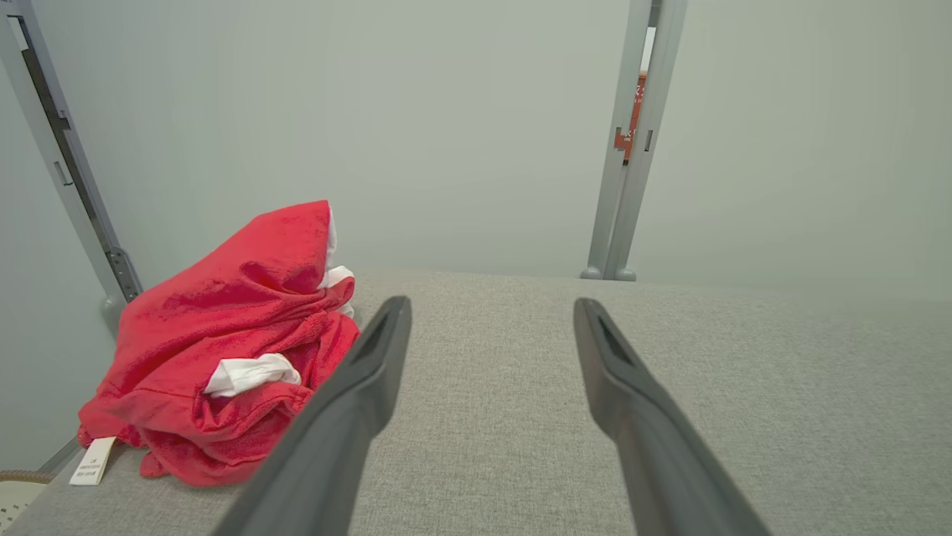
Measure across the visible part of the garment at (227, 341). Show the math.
True size: about 19.4 cm
Endpoints: (146, 446), (330, 210)
Apparent size = sqrt((330 - 146)^2 + (446 - 210)^2) = 299 px
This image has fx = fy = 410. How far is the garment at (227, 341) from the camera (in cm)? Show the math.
Depth = focal length * true size / apparent size = 410 * 19.4 / 299 = 26.6 cm
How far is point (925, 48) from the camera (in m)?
0.586
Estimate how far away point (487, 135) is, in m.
0.687
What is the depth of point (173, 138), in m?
0.710
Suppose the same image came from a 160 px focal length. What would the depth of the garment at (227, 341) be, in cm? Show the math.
Depth = focal length * true size / apparent size = 160 * 19.4 / 299 = 10.4 cm
